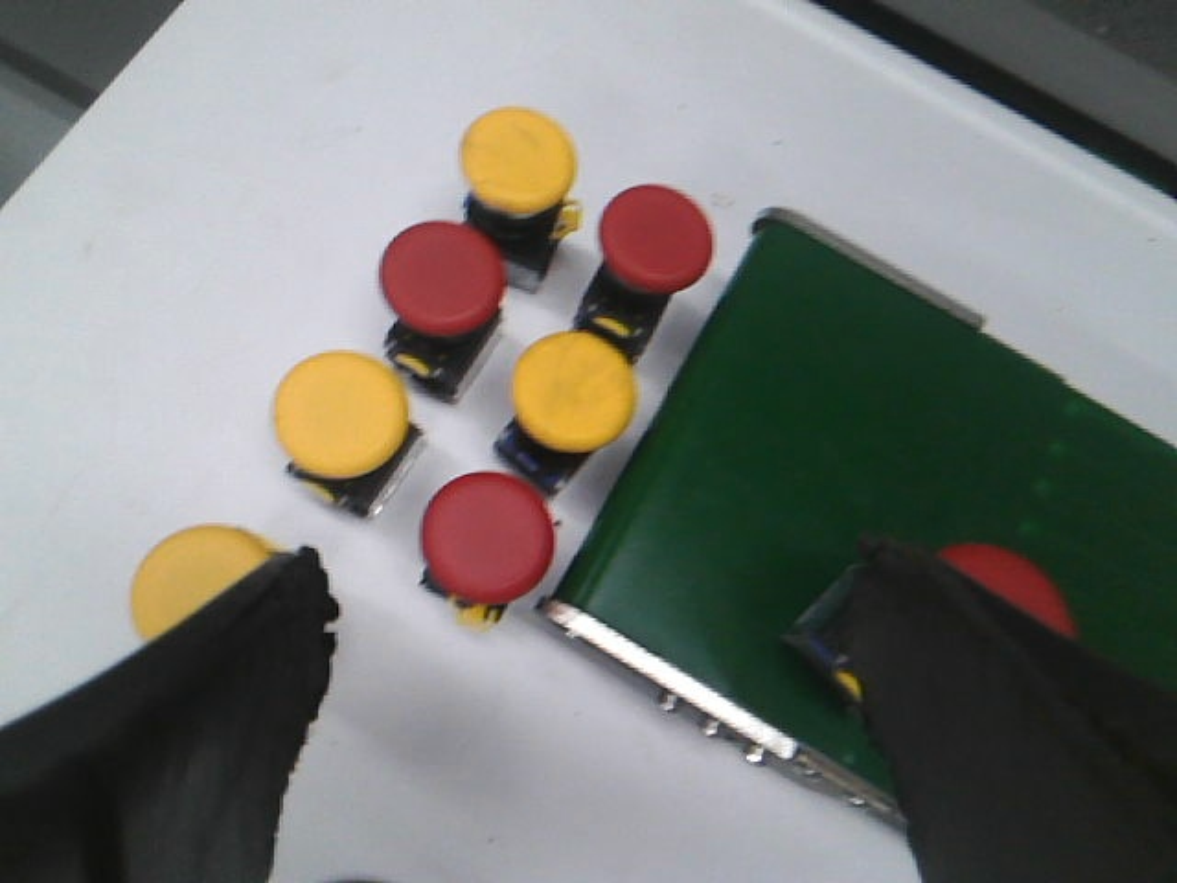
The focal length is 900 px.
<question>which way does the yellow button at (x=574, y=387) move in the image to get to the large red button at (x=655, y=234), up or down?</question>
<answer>up</answer>
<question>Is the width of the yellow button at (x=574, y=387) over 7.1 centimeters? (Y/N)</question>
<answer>N</answer>
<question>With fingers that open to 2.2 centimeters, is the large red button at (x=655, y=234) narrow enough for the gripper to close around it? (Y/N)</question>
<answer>N</answer>
